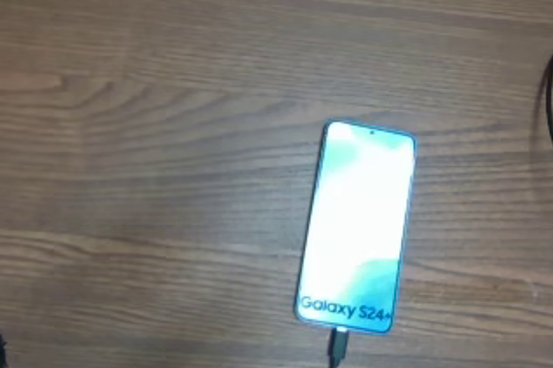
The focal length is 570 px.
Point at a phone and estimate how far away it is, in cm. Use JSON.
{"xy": [349, 286], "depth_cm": 43.3}
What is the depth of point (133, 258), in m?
0.428
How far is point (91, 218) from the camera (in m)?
0.430
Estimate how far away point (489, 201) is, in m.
0.465
